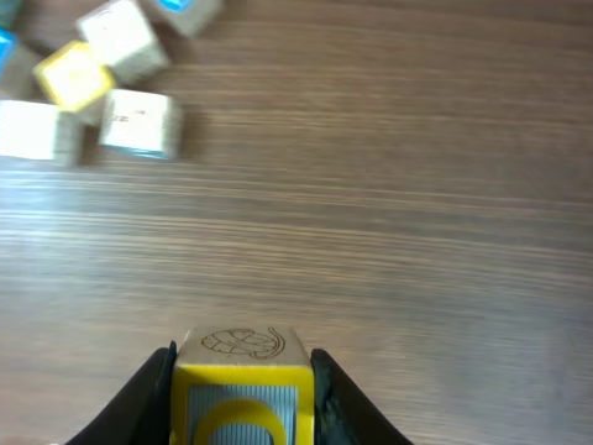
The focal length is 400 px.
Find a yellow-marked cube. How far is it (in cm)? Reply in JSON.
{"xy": [75, 80], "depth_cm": 21.6}
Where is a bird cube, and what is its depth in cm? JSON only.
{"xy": [242, 388], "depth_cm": 8.0}
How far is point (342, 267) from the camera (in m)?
0.232
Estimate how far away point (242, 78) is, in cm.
24.0
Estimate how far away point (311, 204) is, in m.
0.235
